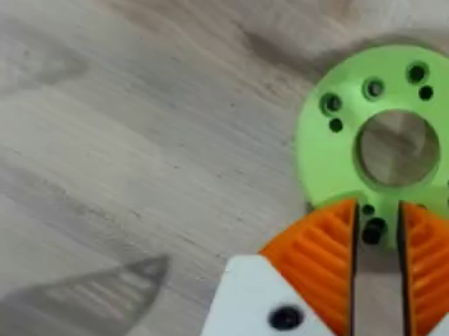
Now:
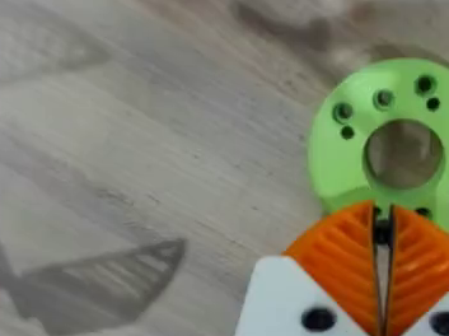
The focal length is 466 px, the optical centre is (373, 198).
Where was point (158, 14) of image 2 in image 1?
[134, 22]
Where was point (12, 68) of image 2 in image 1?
out of view
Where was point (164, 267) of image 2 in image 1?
[147, 286]
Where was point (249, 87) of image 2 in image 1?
[229, 92]
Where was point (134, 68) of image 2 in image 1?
[112, 78]
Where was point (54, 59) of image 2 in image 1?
[32, 73]
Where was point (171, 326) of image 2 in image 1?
out of view
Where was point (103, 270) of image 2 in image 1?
[86, 291]
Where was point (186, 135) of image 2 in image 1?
[166, 145]
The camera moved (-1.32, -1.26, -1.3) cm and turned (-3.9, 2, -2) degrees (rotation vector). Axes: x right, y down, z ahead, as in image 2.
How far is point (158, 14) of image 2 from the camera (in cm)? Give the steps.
Same point in image 1: (134, 22)
Lens distortion: small
Without the rotation = (134, 22) rotated by (3.9, -2, 2) degrees = (113, -28)
Shift in x = 113 − 158 = -45 px
Pixels from centre = 113 − 373 = -260 px
Depth = (focal length × move right − pixels from centre × move ahead) / shift = (466 × (-1.32) − (-260) × (-1.3)) / (-45) = (-615.12 − 338) / (-45) = -953.12 / (-45) = 21.2 cm
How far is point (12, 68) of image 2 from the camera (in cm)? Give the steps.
Same point in image 1: out of view, so can't triangulate
Depth by eye ≈ 22.0 cm
